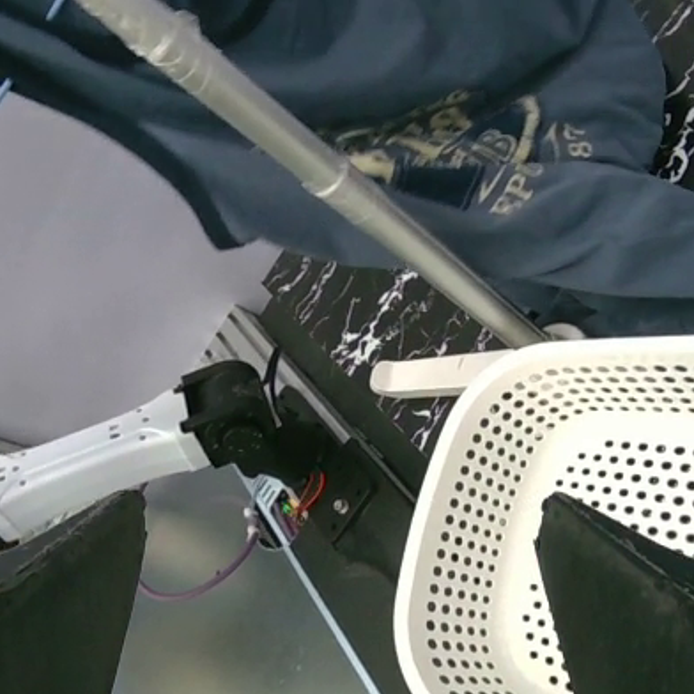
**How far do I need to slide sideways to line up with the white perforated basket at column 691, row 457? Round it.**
Estimate: 22 cm right.

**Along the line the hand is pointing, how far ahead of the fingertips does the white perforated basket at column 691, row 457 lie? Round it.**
Approximately 17 cm.

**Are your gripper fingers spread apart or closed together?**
They are spread apart.

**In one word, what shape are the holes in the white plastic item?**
Round

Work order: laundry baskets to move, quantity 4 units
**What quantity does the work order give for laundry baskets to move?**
The work order gives a quantity of 4 units.

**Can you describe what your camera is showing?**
A white perforated basket sits at the lower right, partly behind one of two dark gripper fingers. Dark blue fabric with pale lettering lies across the top, with a metal pole running diagonally in front of it. On the left, a white robot arm with a black joint and some exposed wires is mounted near a black surface with white marbling.

